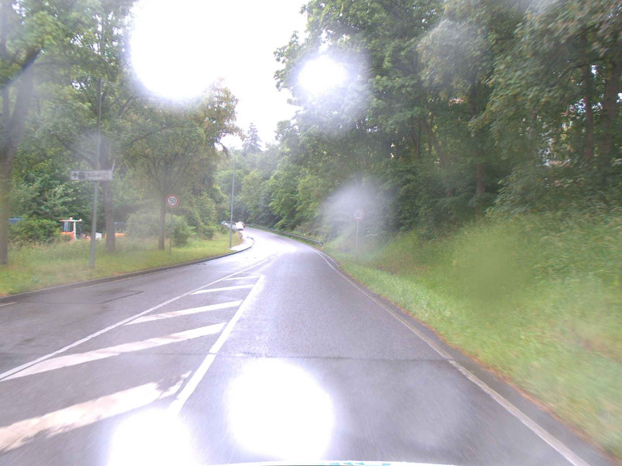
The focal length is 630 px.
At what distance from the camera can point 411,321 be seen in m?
11.3

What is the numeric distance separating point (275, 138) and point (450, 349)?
48121mm

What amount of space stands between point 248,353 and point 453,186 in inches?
922

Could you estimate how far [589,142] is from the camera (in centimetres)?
1785

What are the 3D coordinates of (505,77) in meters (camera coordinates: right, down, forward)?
(4.60, -3.50, 14.85)

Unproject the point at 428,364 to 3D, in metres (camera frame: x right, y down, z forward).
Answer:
(1.43, 1.52, 7.65)

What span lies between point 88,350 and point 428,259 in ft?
70.6

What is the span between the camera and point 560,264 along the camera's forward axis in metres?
13.6

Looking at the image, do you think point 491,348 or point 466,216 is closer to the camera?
point 491,348

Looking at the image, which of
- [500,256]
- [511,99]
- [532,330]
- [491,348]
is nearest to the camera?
[491,348]

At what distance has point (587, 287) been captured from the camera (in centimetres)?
1102

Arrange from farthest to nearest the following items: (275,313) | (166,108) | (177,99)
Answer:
1. (166,108)
2. (177,99)
3. (275,313)

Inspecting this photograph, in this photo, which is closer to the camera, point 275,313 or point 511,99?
point 275,313

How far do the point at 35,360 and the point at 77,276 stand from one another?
414 inches

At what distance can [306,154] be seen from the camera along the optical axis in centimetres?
5602

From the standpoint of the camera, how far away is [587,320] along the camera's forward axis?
9.08 metres

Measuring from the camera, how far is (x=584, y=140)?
1795cm

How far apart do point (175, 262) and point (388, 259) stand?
42.1 feet

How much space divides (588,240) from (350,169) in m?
44.8

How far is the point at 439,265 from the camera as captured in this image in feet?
84.7

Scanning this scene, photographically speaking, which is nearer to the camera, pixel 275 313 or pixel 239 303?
pixel 275 313

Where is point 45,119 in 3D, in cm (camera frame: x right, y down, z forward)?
(-1014, -415, 2391)

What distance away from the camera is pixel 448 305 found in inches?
465
